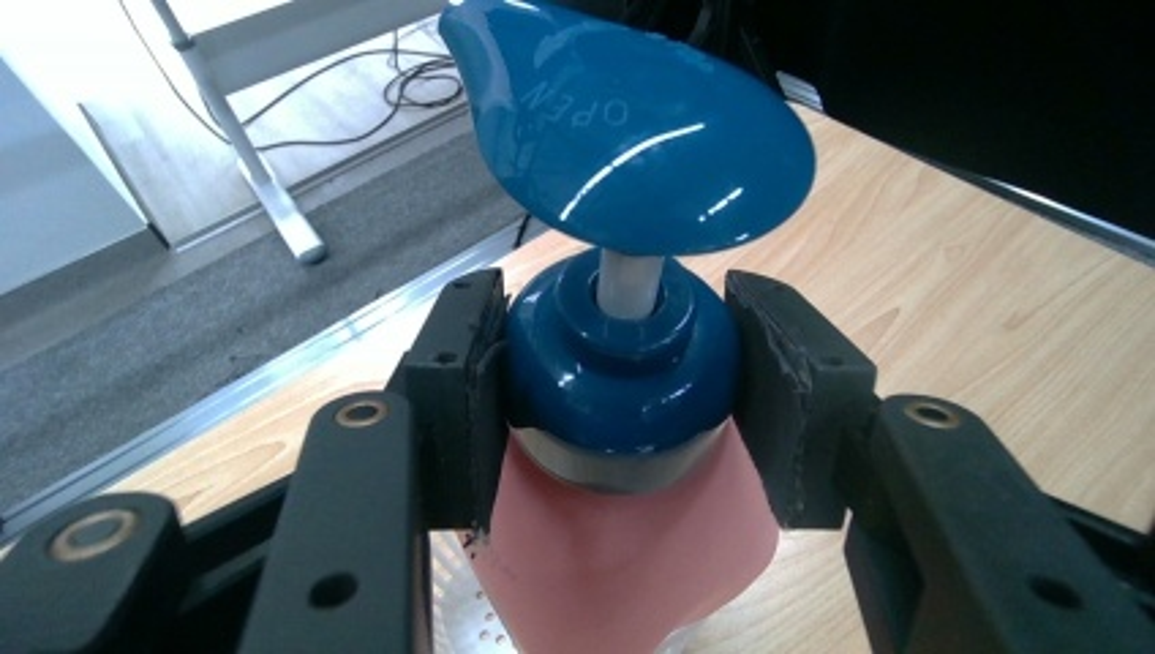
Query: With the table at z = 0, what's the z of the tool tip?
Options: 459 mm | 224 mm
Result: 224 mm
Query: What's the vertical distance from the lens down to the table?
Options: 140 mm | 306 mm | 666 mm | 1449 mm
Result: 306 mm
